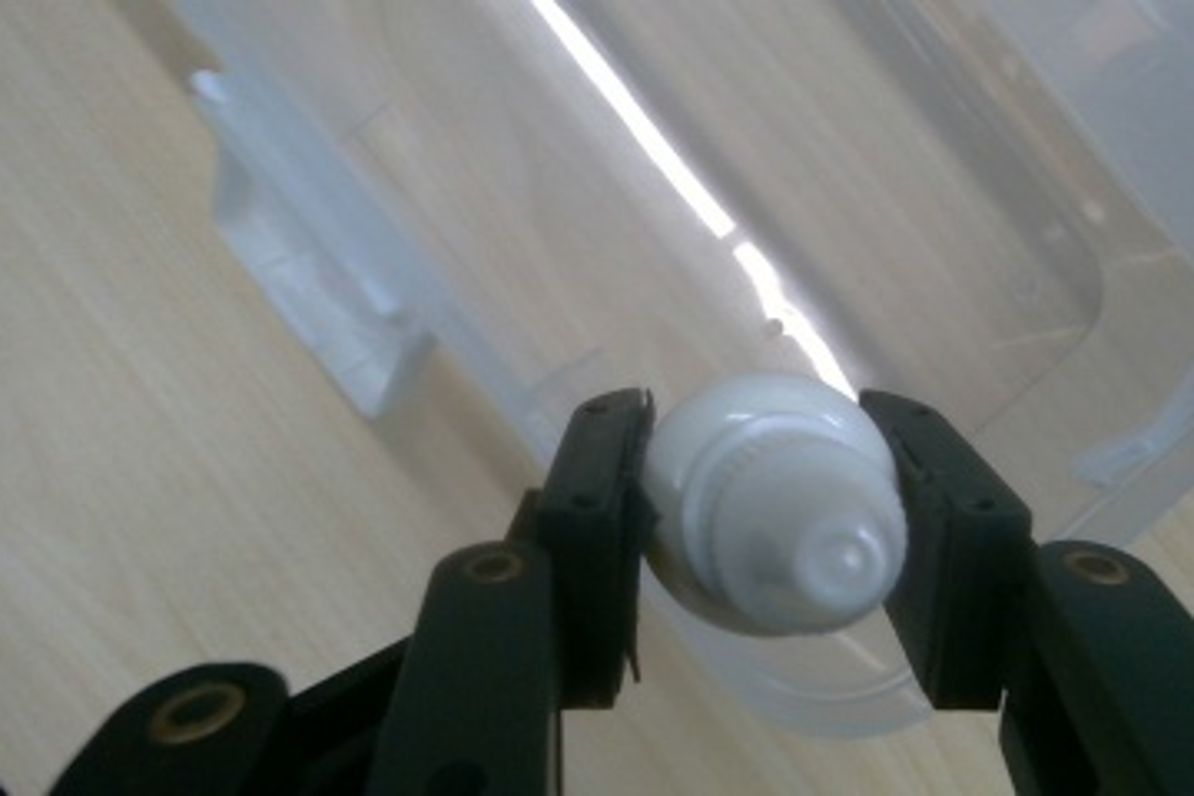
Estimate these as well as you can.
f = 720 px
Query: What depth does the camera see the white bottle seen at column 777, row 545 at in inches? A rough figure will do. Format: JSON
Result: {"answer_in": 3}
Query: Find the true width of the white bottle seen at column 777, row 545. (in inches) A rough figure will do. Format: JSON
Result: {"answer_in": 1}
